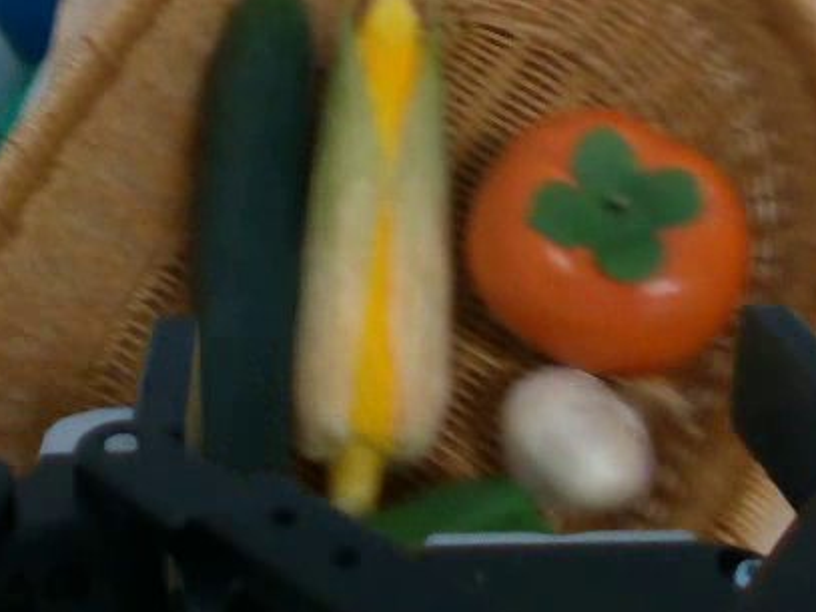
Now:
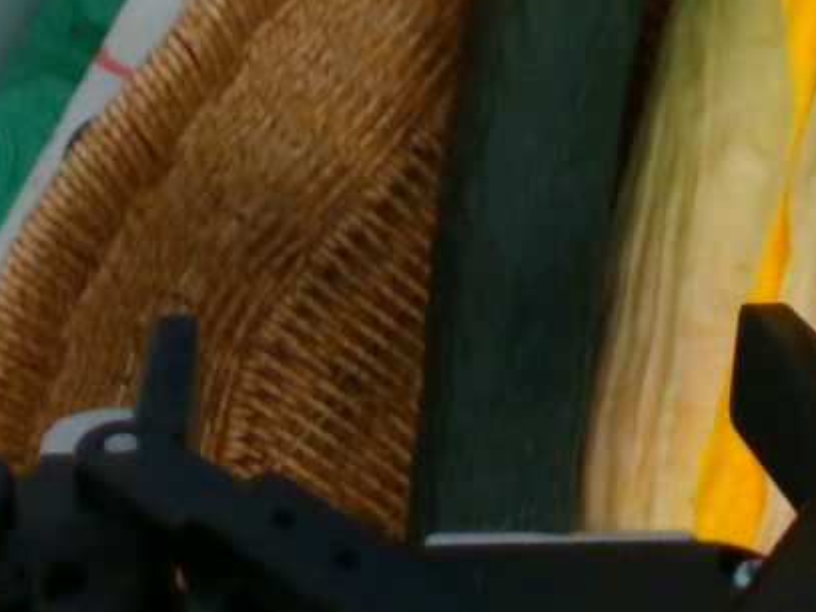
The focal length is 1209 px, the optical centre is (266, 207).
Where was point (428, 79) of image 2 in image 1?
[188, 180]
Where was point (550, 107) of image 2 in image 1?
[246, 165]
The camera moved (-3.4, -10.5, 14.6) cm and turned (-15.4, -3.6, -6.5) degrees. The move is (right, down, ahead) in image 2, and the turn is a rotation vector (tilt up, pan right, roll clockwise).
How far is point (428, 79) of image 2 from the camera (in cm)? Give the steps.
In image 1: (188, 180)
Lens distortion: small
Corrected for the turn = (188, 180) rotated by (15.4, 3.6, 6.5) degrees = (285, -159)
Disparity in y = -159 - 79 = -238 px
Pixels from centre = -159 - 207 = -366 px
Depth = (focal length · move down - pixels from centre · move ahead) / disparity = (1209 · (-10.5) - (-366) · 14.6) / (-238) = (-12694.5 - (-5343.6)) / (-238) = -7350.9 / (-238) = 30.9 cm
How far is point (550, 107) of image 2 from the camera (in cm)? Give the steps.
In image 1: (246, 165)
Lens distortion: small
Corrected for the turn = (246, 165) rotated by (15.4, 3.6, 6.5) degrees = (347, -169)
Disparity in y = -169 - 107 = -276 px
Pixels from centre = -169 - 207 = -376 px
Depth = (focal length · move down - pixels from centre · move ahead) / disparity = (1209 · (-10.5) - (-376) · 14.6) / (-276) = (-12694.5 - (-5489.6)) / (-276) = -7204.9 / (-276) = 26.1 cm
